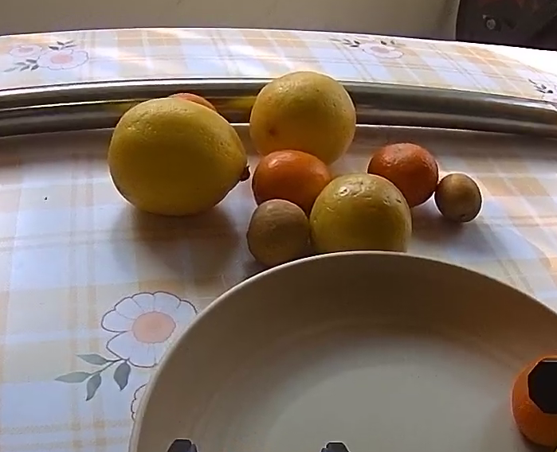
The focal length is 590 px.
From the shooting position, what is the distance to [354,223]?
25.3 centimetres

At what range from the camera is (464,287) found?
0.25m

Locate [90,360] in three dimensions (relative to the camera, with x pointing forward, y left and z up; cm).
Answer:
(21.6, 7.2, -5.0)

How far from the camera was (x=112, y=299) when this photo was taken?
0.24m

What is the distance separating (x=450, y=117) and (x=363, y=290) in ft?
0.66

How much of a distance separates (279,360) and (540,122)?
30.5cm

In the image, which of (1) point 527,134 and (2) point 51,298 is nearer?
(2) point 51,298

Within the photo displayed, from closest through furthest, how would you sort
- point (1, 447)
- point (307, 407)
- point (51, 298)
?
point (1, 447) < point (307, 407) < point (51, 298)

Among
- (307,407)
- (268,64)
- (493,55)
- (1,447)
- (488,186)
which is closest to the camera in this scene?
(1,447)

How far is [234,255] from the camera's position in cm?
27.3

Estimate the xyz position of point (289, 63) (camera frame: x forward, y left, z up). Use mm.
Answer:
(461, -9, 129)

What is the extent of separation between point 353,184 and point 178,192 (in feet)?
0.26

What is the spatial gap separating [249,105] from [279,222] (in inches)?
4.64

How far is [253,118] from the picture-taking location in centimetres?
31.2

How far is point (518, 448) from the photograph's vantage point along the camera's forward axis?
206mm

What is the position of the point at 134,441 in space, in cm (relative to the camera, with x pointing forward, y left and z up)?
(16.1, 4.2, -6.2)

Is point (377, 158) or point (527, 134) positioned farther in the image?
point (527, 134)

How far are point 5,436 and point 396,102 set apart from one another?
30.1cm

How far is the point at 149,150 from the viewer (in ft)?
0.85

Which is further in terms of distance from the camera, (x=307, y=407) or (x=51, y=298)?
(x=51, y=298)

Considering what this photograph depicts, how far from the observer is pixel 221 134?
0.27m

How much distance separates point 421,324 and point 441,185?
0.10m

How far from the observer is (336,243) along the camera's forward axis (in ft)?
0.84
